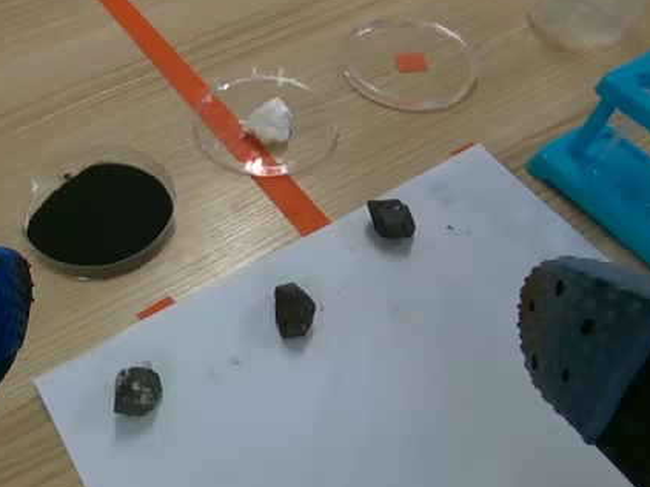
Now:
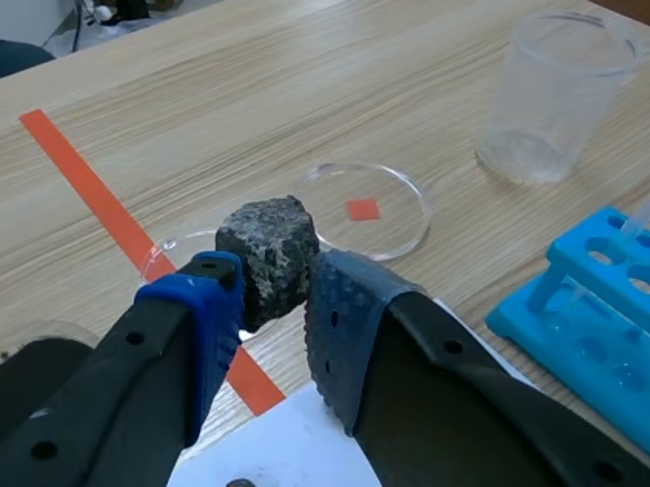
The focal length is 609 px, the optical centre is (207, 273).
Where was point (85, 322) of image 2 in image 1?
[142, 151]
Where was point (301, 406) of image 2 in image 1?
[345, 229]
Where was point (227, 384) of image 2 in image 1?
[276, 209]
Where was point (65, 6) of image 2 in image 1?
out of view
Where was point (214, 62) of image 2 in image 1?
out of view
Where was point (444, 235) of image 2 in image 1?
[490, 89]
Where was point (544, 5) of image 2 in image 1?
out of view
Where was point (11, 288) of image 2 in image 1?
[70, 120]
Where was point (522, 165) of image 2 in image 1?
[575, 26]
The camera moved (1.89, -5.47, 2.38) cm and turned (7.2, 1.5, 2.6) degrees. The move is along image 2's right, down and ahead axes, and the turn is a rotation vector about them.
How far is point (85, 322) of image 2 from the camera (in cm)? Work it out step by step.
Match in image 1: (142, 151)
Lens distortion: small
Without the rotation = (142, 151) rotated by (-7.2, -1.5, -2.6) degrees = (123, 232)
Disparity in y = 232 - 322 = -90 px
Pixels from centre = 232 - 273 = -41 px
Depth = (focal length · move down - pixels from centre · move ahead) / disparity = (609 · (-5.47) - (-41) · 2.38) / (-90) = (-3331.23 - (-97.58)) / (-90) = -3233.65 / (-90) = 35.9 cm
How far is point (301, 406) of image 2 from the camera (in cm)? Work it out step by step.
Match in image 1: (345, 229)
Lens distortion: small
Without the rotation = (345, 229) rotated by (-7.2, -1.5, -2.6) degrees = (328, 300)
Disparity in y = 300 - 406 = -106 px
Pixels from centre = 300 - 273 = 27 px
Depth = (focal length · move down - pixels from centre · move ahead) / disparity = (609 · (-5.47) - 27 · 2.38) / (-106) = (-3331.23 - 64.26) / (-106) = -3395.49 / (-106) = 32.0 cm
